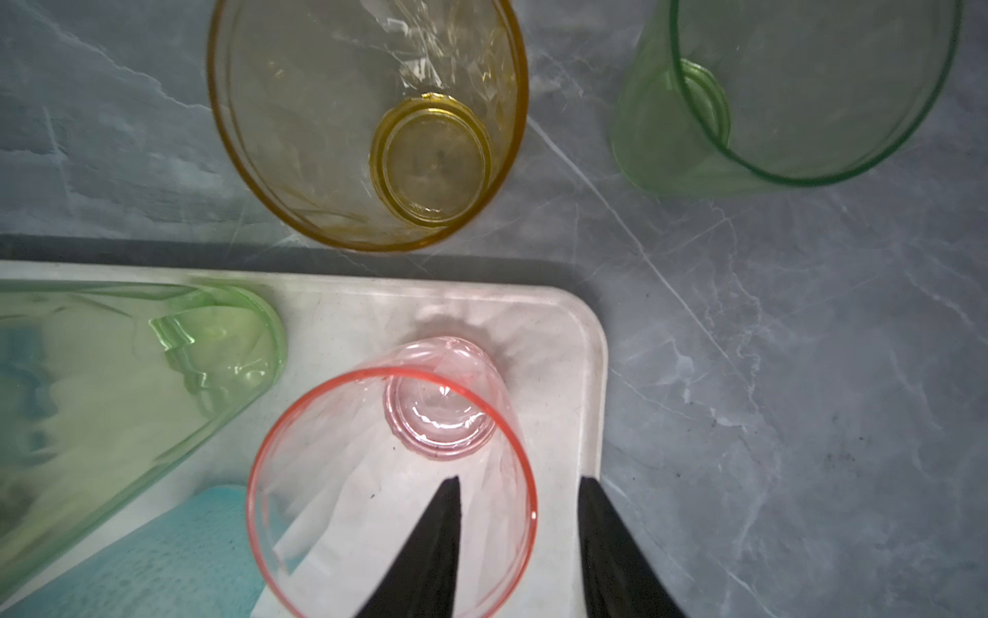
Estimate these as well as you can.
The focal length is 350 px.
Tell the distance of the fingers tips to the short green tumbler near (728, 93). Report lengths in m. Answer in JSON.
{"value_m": 0.210}
